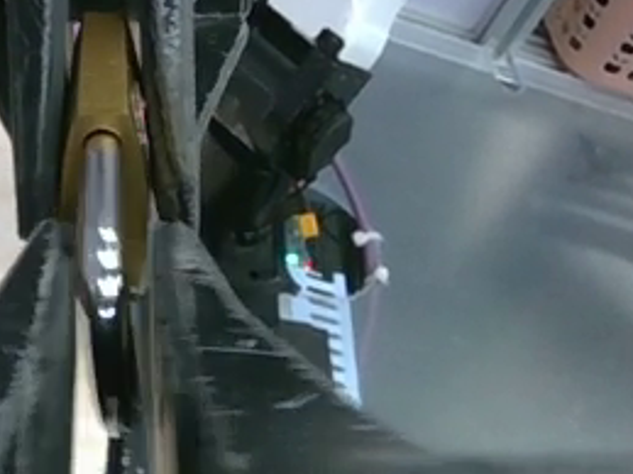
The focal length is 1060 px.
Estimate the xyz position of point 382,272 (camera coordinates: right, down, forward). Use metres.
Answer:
(0.037, 0.020, 0.667)

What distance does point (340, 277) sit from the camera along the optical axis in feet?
2.144

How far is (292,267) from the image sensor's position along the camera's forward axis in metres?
0.635

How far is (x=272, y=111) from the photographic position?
53.9cm

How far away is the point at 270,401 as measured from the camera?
8.8 centimetres

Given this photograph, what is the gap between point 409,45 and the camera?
2.907ft

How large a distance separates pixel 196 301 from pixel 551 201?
72.0cm

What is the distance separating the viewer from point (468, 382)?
0.646 meters

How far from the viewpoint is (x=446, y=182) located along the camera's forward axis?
2.541ft

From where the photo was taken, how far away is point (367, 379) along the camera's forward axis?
60.8 centimetres

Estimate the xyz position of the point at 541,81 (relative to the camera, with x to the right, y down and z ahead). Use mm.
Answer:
(184, -133, 929)

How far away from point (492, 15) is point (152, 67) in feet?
2.636

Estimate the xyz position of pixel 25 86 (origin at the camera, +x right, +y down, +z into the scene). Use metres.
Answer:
(-0.043, -0.022, 0.152)

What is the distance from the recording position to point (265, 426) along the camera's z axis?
0.270ft
